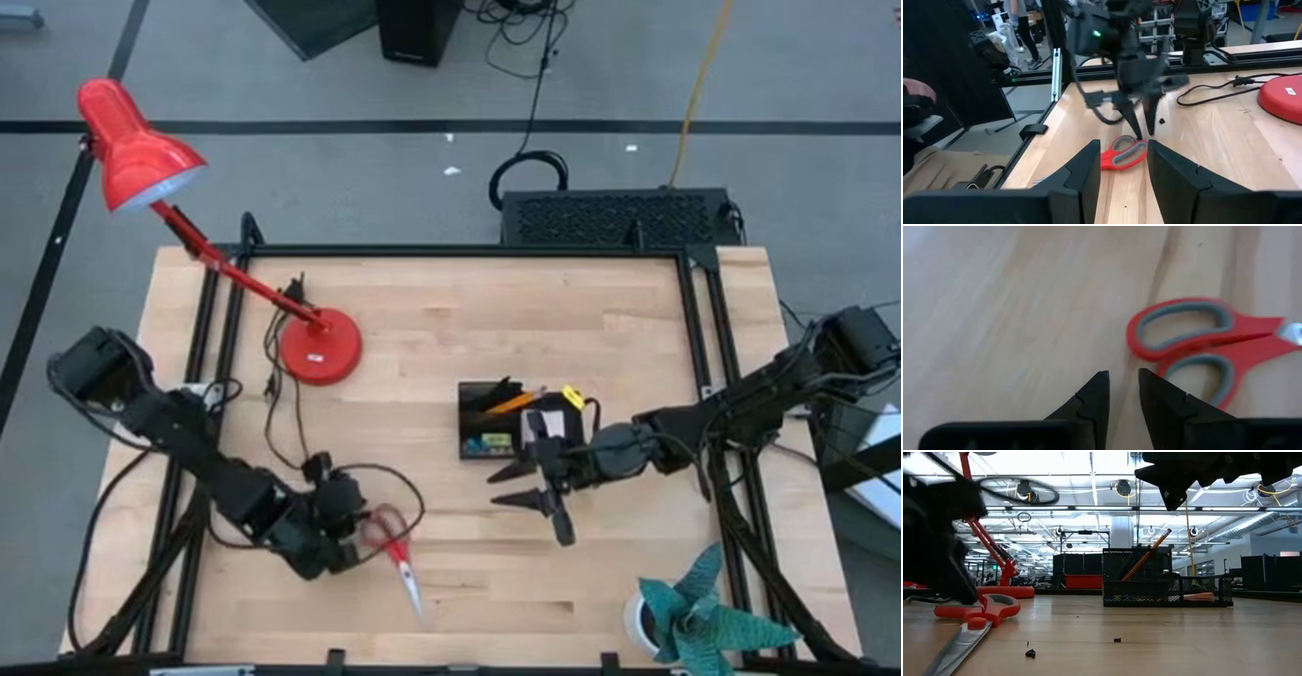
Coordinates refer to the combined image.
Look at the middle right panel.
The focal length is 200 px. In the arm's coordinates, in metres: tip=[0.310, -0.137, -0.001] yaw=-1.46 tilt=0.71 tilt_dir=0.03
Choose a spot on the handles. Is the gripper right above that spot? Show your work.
Handles: at (1186, 341)
Going straight down, the gripper lands at: (1119, 379)
Offset right in the image ≈ 0.042 m
Offset up in the image ≈ 0.023 m
Image right, in the arm's axes = (cos(yaw), sin(yaw)) = (cos(-1.46), sin(-1.46)) = (0.111, -0.994)
Image up, in the arm's axes = (-sin(yaw), cos(yaw)) = (0.994, 0.111)
Move = offset right * image right + offset up * image up = 0.042 * (0.111, -0.994) + 0.023 * (0.994, 0.111) = (0.028, -0.039) m
Goal = tip + move = (0.310, -0.137) + (0.028, -0.039) = (0.338, -0.176) m
Length of the move = sqrt(0.028^2 + (-0.039)^2) = 0.048 m
Lined up (within 0.02 m)? 0.048 >= 0.02, so no
